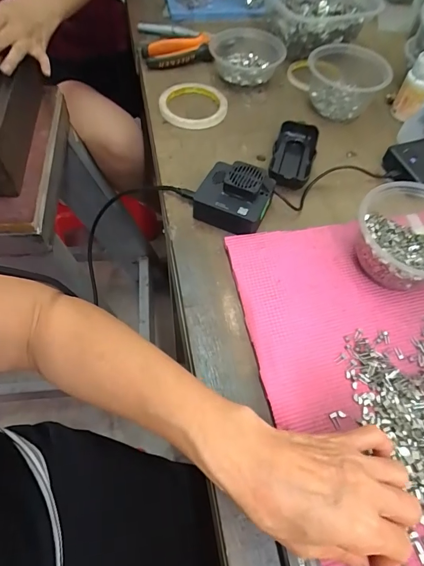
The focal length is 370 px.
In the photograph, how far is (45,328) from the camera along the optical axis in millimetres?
285

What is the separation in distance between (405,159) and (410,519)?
15.93 inches

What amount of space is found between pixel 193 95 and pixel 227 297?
0.34 m

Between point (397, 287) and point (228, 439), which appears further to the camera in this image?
point (397, 287)

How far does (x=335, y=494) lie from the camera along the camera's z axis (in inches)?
8.86

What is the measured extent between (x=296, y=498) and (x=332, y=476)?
0.087ft

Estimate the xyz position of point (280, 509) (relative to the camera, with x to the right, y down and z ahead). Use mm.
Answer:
(41, 137, 225)

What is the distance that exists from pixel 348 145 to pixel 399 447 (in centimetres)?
39.1

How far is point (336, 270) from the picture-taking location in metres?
0.40

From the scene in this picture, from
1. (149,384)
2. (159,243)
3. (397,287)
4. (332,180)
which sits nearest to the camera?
(149,384)

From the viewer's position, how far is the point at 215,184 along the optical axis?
423 millimetres

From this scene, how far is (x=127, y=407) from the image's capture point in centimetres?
27.1

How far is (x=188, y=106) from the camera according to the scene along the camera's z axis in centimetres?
53.9

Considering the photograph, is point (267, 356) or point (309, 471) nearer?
point (309, 471)

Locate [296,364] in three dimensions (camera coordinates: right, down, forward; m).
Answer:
(0.078, 0.075, 0.345)

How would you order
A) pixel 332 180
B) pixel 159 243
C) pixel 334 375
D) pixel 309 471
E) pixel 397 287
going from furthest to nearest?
pixel 159 243 → pixel 332 180 → pixel 397 287 → pixel 334 375 → pixel 309 471

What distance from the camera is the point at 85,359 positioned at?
27.8 centimetres

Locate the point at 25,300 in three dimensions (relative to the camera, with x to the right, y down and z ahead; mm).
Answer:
(-146, 14, 291)

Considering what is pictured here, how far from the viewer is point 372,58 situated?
1.735 ft

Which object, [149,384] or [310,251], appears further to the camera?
[310,251]

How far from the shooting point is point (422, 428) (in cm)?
31.4

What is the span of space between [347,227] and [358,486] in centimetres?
28.1

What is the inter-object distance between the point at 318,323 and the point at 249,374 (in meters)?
0.09
